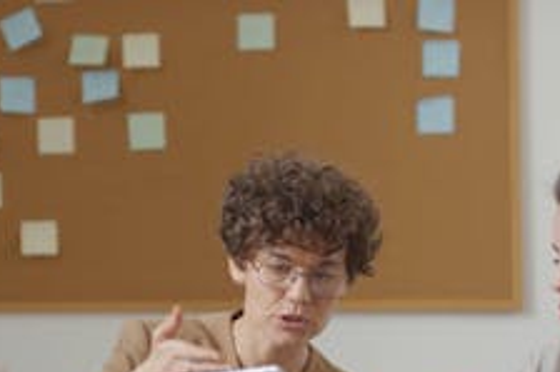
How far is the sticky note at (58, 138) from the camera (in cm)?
351.8
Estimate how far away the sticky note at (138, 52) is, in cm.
351.4
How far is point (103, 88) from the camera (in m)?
3.512
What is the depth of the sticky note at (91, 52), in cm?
351.6
